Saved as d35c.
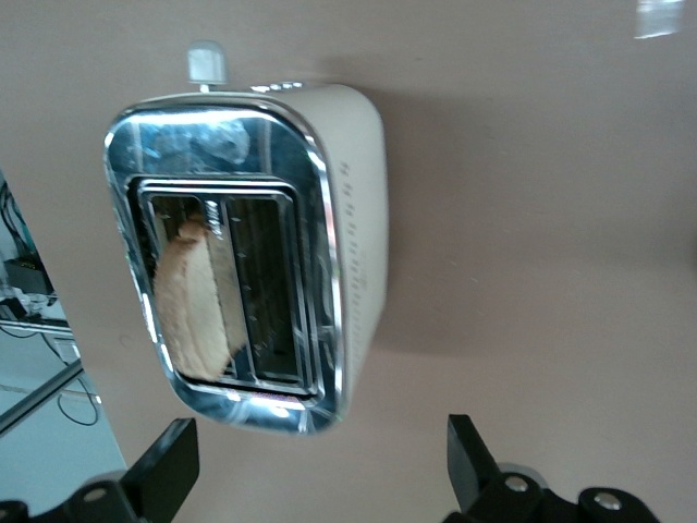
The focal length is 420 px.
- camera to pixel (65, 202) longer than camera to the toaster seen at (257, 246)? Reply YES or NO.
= YES.
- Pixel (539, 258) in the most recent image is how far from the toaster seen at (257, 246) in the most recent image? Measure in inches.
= 11
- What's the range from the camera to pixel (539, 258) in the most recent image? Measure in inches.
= 16
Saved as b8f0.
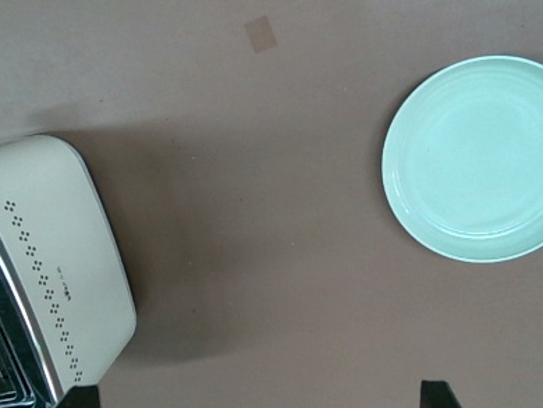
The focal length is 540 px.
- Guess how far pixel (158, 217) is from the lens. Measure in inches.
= 23
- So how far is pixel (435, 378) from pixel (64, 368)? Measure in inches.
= 15
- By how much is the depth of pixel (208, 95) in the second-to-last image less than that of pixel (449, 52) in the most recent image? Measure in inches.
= 10
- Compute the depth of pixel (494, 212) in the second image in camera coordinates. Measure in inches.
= 21
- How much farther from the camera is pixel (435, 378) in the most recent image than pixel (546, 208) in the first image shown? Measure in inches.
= 8
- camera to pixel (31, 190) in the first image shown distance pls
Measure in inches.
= 20
